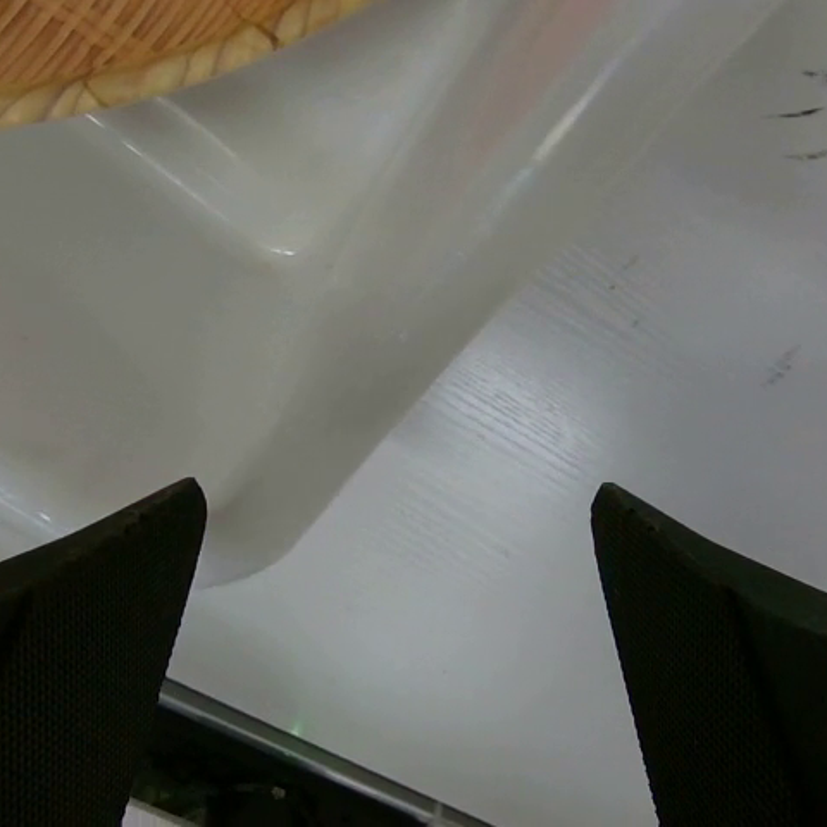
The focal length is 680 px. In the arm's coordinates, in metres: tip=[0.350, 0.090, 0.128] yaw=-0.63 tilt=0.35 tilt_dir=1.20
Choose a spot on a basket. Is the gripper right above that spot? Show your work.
Basket: at (47, 52)
Going straight down, the gripper lands at: (440, 297)
Error right in the image ≈ -0.097 m
Error up in the image ≈ 0.084 m
Image right, in the arm's axes = (cos(yaw), sin(yaw)) = (cos(-0.63), sin(-0.63)) = (0.808, -0.589)
Image up, in the arm's axes = (-sin(yaw), cos(yaw)) = (0.589, 0.808)
Move = error right × image right + error up × image up = -0.097 × (0.808, -0.589) + 0.084 × (0.589, 0.808) = (-0.029, 0.125) m
New position = tip + move = (0.350, 0.090) + (-0.029, 0.125) = (0.321, 0.215) m
Length of the move = √((-0.029)² + 0.125²) = 0.128 m
Lined up (within 0.02 m)? 0.128 ≥ 0.02, so no
